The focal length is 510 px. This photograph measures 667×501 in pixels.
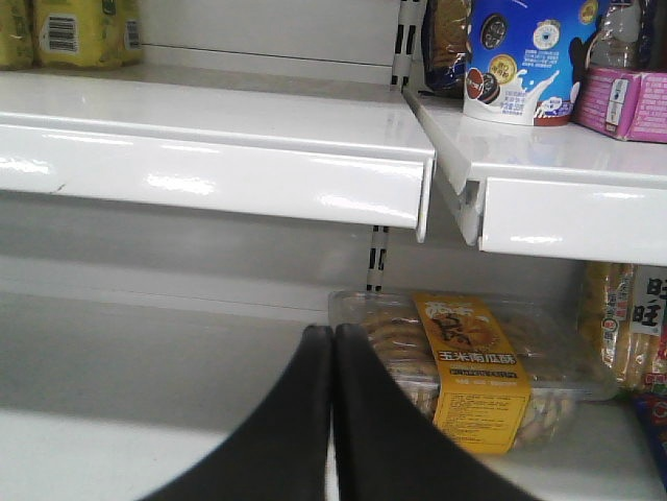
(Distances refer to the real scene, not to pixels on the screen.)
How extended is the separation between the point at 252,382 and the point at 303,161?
372mm

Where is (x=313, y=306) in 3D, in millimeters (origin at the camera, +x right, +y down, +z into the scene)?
(-24, 91, 644)

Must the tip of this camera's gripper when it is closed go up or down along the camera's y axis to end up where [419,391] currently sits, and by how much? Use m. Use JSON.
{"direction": "down", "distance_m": 0.097}

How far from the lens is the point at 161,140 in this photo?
222 mm

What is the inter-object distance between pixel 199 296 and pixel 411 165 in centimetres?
49.0

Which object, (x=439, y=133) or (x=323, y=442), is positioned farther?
(x=439, y=133)

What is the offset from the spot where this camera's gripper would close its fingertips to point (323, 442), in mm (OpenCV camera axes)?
(-1, -1, -48)

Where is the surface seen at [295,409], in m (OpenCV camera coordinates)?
(-0.006, 0.027, 0.081)

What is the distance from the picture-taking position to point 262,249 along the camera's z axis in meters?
0.622

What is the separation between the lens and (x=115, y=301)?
661mm

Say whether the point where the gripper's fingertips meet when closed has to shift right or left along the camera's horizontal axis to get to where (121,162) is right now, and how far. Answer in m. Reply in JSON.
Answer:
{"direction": "left", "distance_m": 0.091}

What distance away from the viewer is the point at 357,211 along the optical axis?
0.220m

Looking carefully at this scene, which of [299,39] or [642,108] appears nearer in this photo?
[642,108]

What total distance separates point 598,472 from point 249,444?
0.481 m

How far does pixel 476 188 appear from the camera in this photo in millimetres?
208

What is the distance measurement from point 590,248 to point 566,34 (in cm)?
15.3

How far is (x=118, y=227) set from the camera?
2.059 feet

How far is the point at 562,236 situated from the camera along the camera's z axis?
0.641 feet

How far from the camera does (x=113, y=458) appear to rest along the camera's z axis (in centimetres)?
43.1

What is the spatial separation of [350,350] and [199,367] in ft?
1.600

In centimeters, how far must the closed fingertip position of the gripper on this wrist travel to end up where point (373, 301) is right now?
41.7

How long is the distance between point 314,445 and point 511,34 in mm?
285

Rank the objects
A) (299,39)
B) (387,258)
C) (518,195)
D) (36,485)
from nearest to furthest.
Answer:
(518,195) < (36,485) < (299,39) < (387,258)

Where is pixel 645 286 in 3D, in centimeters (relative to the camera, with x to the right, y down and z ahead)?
(31.6, 5.3, 52.6)

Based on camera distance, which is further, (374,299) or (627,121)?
(374,299)

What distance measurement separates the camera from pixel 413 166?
218mm

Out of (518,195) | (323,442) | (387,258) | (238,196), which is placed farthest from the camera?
(387,258)
